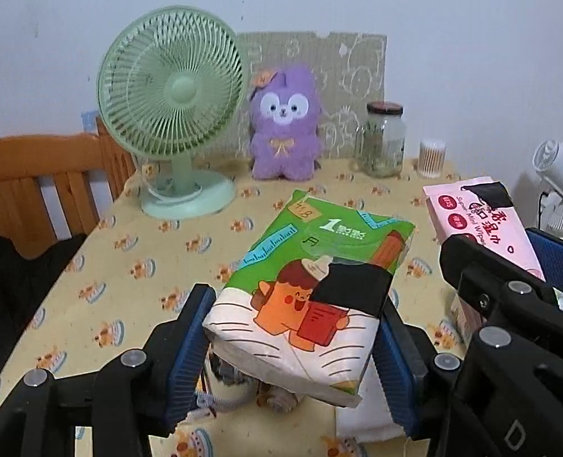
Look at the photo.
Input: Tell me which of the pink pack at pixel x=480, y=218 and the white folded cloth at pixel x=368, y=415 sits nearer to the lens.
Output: The pink pack.
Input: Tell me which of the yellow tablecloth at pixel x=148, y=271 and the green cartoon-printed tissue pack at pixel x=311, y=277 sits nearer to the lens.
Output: The green cartoon-printed tissue pack.
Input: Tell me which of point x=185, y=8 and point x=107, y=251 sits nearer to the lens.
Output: Point x=185, y=8.
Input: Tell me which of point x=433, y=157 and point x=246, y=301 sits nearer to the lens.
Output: Point x=246, y=301.
